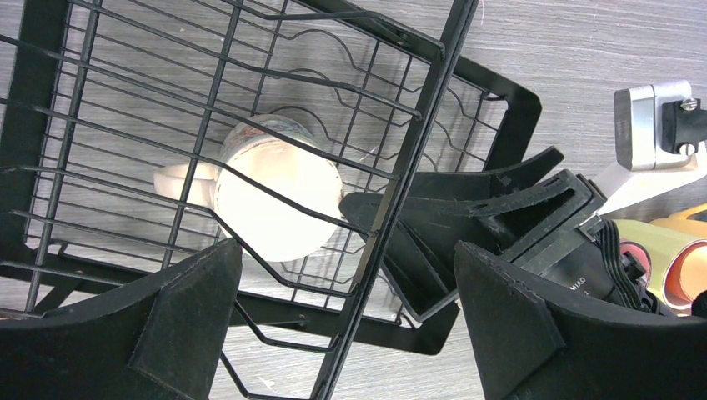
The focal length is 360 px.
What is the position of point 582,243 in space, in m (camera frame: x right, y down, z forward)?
(0.111, 0.020, 0.173)

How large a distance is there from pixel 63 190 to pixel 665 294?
60.9 centimetres

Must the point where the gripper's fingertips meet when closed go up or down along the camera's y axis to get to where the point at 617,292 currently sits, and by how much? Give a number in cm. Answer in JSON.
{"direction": "down", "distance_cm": 2.9}

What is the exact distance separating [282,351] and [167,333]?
35.9 centimetres

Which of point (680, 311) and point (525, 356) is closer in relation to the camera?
point (525, 356)

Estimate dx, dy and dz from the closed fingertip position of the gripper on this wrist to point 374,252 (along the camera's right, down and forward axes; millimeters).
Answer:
(10, 1, -14)

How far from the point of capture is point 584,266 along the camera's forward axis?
0.187m

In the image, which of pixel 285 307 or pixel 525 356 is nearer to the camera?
pixel 525 356

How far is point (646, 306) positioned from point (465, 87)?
25.6 centimetres

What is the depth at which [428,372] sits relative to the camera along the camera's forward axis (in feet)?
1.579

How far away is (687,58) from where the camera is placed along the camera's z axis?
18.05 inches

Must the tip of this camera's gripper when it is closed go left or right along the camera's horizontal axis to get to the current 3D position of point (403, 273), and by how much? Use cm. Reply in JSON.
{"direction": "right", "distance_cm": 3.0}

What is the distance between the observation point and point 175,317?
3.69 inches

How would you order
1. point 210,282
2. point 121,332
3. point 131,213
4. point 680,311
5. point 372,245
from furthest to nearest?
1. point 680,311
2. point 131,213
3. point 372,245
4. point 210,282
5. point 121,332

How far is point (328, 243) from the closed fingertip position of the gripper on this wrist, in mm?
229

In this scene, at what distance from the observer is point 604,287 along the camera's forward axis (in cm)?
18.6

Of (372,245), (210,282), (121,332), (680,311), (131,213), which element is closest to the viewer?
(121,332)

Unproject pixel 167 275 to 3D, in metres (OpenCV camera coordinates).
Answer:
(-0.052, 0.021, 0.101)

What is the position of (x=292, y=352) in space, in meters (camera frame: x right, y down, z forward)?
(-0.072, 0.176, 0.421)

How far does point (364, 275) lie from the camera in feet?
0.451

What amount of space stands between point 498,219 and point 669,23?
480 mm

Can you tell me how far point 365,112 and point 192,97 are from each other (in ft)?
0.514

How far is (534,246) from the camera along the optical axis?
15.6 cm

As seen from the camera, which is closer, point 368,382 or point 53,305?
point 53,305

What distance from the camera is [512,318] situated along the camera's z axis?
95 millimetres

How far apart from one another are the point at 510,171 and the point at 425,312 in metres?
0.129

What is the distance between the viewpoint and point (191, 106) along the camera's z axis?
313 millimetres
